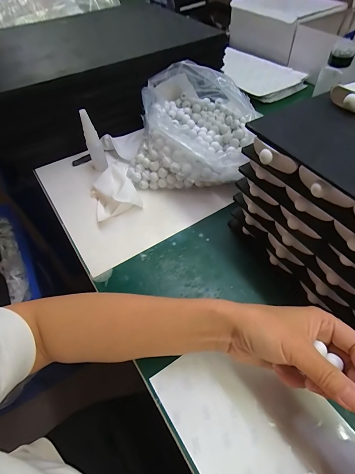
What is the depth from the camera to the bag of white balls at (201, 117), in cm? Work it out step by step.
Edge pixels: (143, 115), (259, 115)
Actual size parallel to the image plane ≈ 20.1 cm
Apparent size = 259 − 143 = 116 px
Focal length ≈ 270 px
Distance = focal length × actual size / apparent size = 270 × 20.1 / 116 = 46.8 cm
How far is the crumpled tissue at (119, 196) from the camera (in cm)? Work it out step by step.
Edge pixels: (110, 165), (125, 212)
Actual size parallel to the image plane ≈ 8.0 cm
Apparent size = √((125 − 110)² + (212 − 165)²) = 49 px
Distance = focal length × actual size / apparent size = 270 × 8.0 / 49 = 44.1 cm
